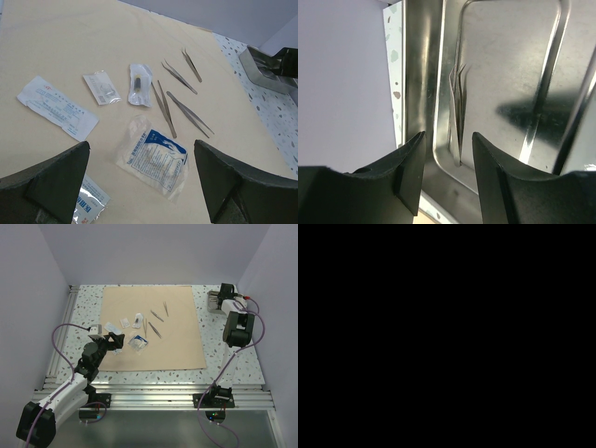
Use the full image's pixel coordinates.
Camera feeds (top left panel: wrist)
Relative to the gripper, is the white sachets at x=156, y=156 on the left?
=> no
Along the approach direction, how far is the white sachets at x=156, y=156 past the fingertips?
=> Roughly 6.7 centimetres ahead of the tips.
